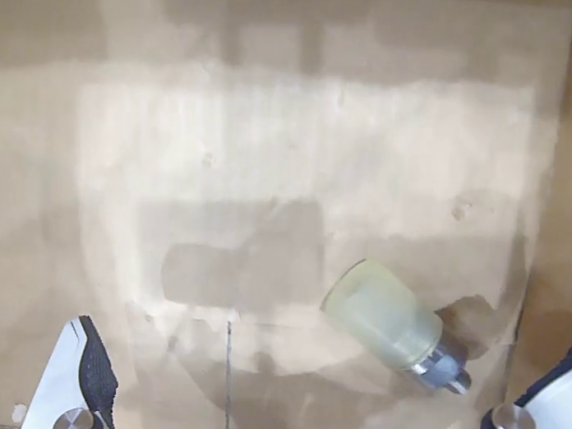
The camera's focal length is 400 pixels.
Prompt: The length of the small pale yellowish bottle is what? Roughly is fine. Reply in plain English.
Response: Based on the photo, the length of the small pale yellowish bottle is estimated at 0.06m.

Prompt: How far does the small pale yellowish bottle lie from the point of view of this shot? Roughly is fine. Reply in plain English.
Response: The small pale yellowish bottle is at a depth of 0.14m.

